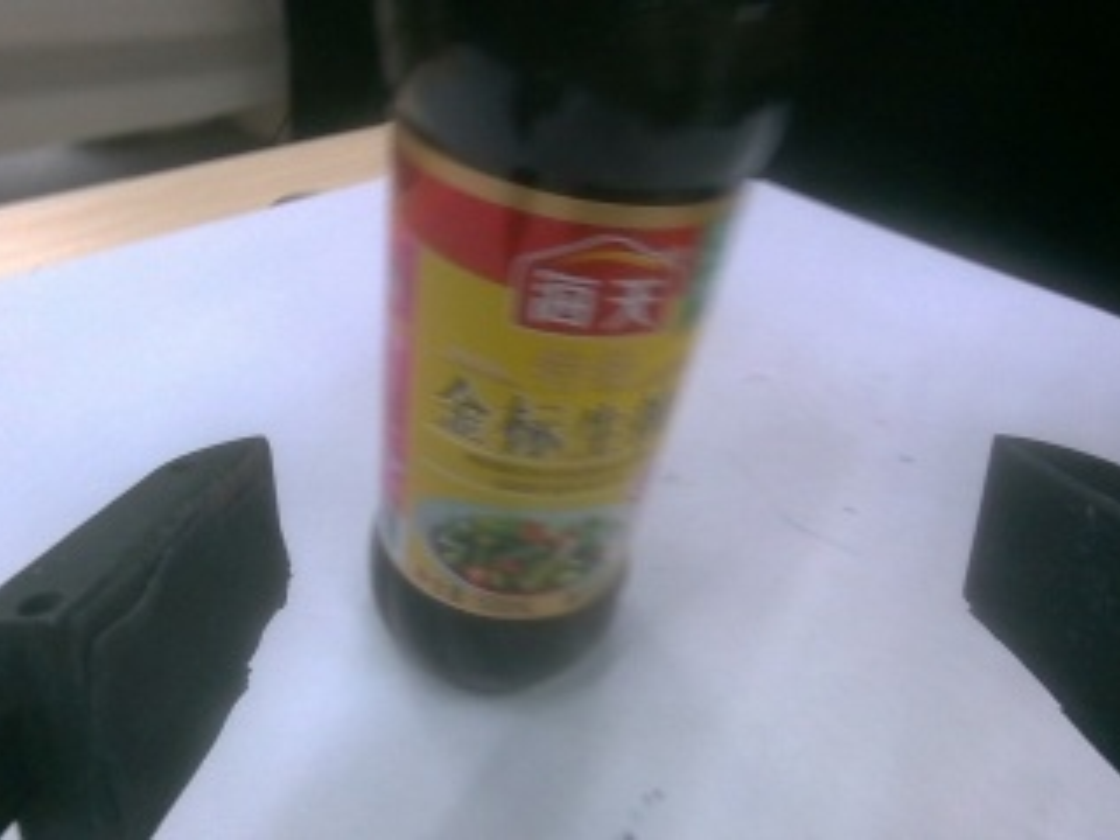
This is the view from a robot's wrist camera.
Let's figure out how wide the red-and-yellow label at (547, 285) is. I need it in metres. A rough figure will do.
0.05 m
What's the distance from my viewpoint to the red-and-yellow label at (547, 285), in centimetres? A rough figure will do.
The camera is 11 cm from the red-and-yellow label at (547, 285).
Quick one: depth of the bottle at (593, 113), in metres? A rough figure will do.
Roughly 0.10 m from the viewpoint.
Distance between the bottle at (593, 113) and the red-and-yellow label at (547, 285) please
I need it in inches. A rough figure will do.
Around 1 in.
